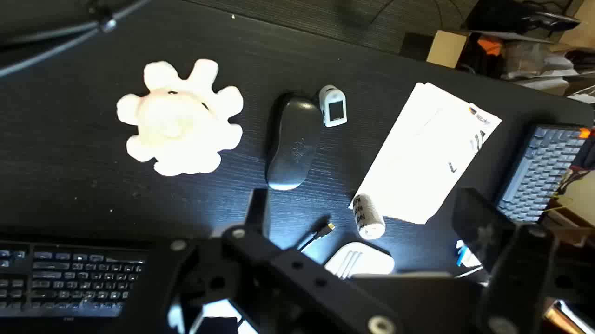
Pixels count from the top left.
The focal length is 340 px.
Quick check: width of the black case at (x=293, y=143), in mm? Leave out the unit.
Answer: 87
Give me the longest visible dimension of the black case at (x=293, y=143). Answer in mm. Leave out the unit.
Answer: 167
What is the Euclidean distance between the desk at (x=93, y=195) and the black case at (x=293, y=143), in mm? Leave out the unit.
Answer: 328
